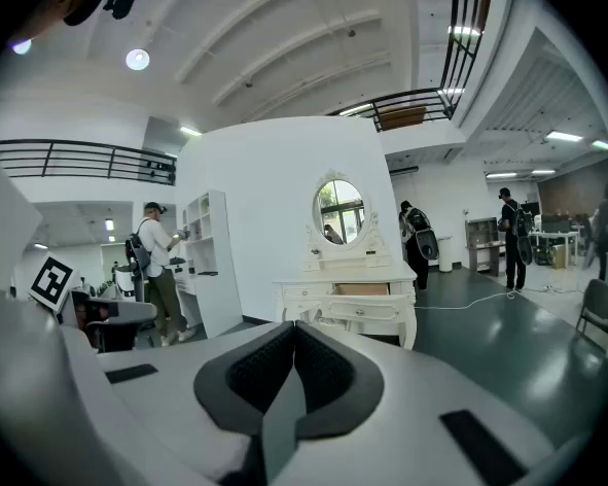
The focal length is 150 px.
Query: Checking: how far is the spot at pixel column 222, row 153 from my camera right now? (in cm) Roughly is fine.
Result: 193
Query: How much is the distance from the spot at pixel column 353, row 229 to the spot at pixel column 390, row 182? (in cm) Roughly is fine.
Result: 48
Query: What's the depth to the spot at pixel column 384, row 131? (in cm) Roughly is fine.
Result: 226
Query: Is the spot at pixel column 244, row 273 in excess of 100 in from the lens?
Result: No.
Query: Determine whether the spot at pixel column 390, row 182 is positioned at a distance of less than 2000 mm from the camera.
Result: Yes.
